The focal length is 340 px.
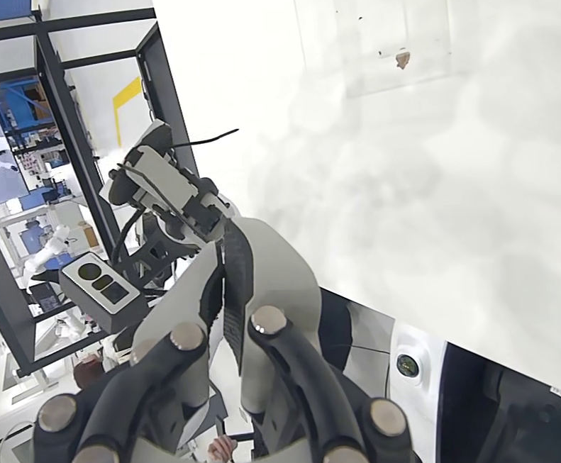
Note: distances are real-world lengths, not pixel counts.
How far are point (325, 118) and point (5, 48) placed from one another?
424.1 cm

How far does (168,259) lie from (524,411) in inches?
27.99

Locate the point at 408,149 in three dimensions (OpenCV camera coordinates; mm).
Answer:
(103, -65, 289)

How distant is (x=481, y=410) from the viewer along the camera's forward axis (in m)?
0.71

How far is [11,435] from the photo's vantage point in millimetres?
3530

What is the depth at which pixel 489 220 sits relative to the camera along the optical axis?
0.858 feet

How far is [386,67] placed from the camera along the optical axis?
27.4cm

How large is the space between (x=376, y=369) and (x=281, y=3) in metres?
1.18

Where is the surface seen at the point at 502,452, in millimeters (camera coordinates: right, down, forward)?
(411, 412, 671)

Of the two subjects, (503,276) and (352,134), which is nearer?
(503,276)

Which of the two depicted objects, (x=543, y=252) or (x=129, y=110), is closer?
(x=543, y=252)

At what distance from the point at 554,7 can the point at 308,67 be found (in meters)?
0.20

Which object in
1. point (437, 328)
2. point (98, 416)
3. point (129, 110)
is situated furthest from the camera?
point (129, 110)

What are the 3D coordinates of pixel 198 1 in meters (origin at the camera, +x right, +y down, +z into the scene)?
(-0.108, -0.304, 0.425)

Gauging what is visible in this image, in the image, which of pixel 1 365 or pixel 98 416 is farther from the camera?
pixel 1 365

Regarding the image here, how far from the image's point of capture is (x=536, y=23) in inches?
7.64

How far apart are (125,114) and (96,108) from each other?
37.15 inches

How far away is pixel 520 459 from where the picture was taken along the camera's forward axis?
648 mm

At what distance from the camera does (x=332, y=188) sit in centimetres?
37.3

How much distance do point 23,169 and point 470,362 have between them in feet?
13.79

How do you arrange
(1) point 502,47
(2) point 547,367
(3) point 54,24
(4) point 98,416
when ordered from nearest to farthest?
1. (4) point 98,416
2. (1) point 502,47
3. (2) point 547,367
4. (3) point 54,24

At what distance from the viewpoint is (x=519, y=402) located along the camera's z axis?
662mm

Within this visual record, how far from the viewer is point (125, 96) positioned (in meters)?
2.40
